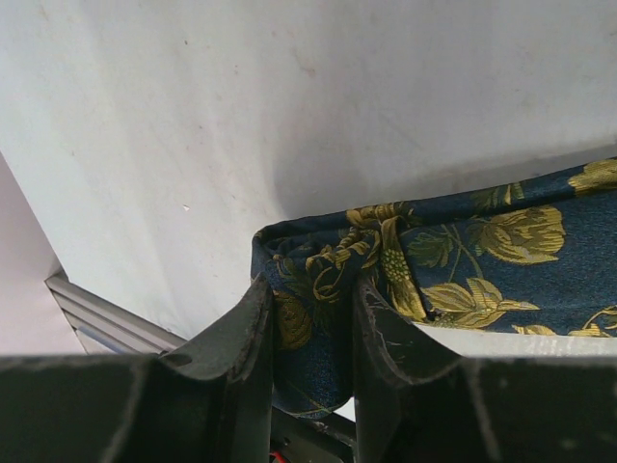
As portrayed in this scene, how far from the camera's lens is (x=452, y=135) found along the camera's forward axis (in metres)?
0.130

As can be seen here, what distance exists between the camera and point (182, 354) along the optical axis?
3.06 inches

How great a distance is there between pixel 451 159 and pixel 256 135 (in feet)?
0.278

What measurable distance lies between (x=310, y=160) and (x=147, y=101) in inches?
3.97

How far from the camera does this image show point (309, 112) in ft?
0.518

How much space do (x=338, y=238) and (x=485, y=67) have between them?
0.071 metres

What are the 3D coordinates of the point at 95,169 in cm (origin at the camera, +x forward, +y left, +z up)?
(28.3, 14.2, 4.2)

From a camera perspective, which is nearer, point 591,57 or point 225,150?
point 591,57

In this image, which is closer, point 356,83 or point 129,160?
point 356,83

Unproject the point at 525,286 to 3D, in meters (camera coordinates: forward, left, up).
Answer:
(0.126, -0.068, -0.017)

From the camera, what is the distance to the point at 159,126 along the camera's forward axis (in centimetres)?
21.8

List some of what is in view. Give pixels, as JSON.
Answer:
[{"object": "tie", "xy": [541, 261]}]

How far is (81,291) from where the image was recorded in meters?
0.443

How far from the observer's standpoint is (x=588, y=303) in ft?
0.385

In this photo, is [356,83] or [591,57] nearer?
[591,57]

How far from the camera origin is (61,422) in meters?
0.031

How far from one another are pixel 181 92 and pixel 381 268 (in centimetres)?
12.4

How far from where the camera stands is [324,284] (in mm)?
124
